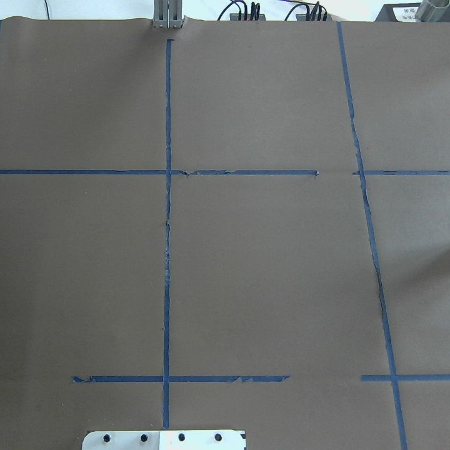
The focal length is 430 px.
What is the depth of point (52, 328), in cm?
78.6
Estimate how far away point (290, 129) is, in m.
0.934
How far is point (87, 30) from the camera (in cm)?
102.5
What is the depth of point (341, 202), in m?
0.876
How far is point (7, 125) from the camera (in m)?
0.932
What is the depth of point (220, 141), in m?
0.926
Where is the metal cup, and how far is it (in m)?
(430, 10), 1.075 m
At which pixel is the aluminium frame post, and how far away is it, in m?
(167, 14), 0.994 m
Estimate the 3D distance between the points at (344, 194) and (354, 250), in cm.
12.2
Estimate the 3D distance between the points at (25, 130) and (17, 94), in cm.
9.5
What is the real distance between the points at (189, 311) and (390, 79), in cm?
69.7
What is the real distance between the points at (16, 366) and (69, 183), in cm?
36.2
